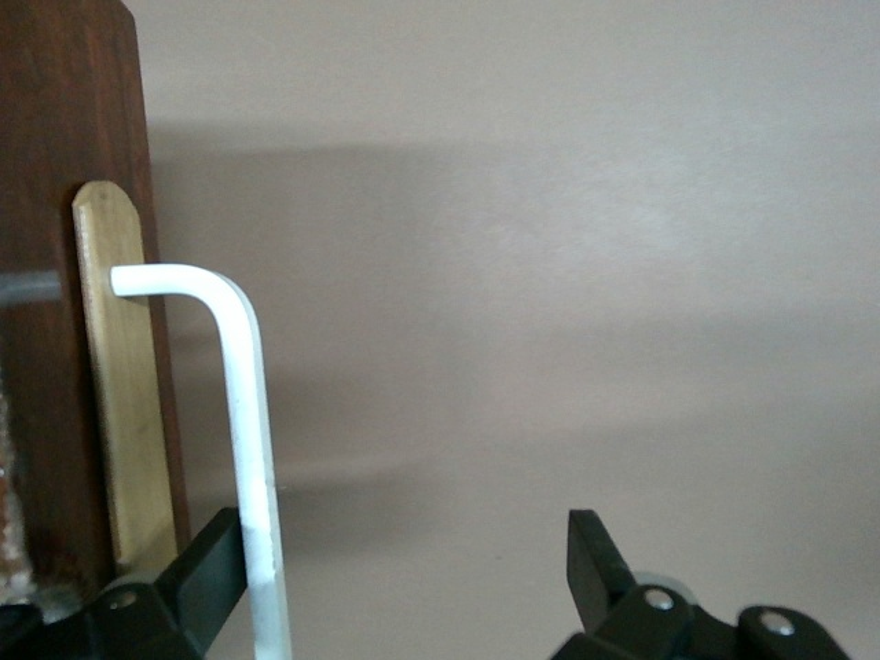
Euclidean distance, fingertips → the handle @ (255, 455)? Around 5.9 cm, I'd say.
